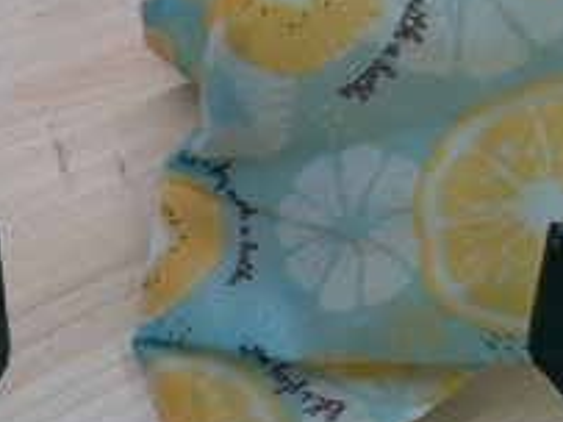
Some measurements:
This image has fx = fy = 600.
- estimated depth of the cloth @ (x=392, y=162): 136 mm
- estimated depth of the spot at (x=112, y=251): 193 mm
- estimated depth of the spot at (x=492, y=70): 124 mm
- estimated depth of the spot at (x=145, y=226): 198 mm
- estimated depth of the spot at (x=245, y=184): 149 mm
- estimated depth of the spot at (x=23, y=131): 229 mm
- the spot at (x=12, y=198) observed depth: 208 mm
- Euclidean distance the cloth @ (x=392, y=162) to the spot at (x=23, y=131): 159 mm
